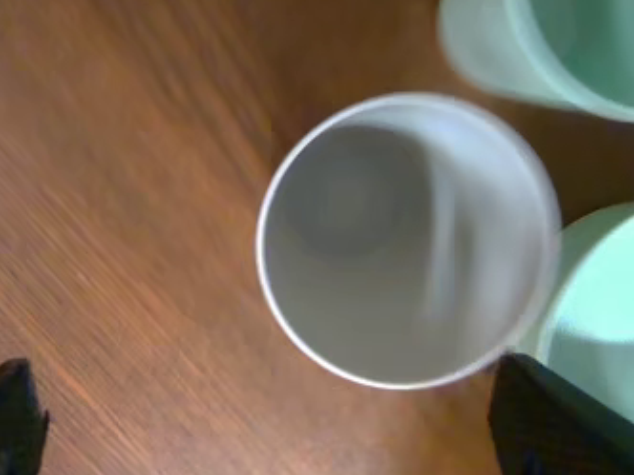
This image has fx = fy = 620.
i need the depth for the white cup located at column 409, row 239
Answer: 0.246 metres
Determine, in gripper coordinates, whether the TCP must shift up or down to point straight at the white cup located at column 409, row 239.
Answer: down
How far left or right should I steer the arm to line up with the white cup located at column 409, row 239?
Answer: right: 0.055 metres
